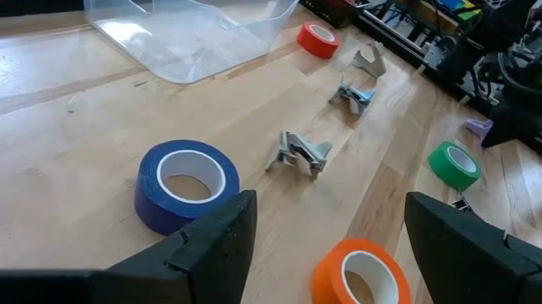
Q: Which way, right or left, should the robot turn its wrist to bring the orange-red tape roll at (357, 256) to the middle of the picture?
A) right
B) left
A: A
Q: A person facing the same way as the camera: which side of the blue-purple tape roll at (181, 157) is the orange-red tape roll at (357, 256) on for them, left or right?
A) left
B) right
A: B
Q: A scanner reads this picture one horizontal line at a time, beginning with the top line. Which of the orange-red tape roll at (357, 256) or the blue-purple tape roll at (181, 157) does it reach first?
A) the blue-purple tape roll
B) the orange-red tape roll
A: A
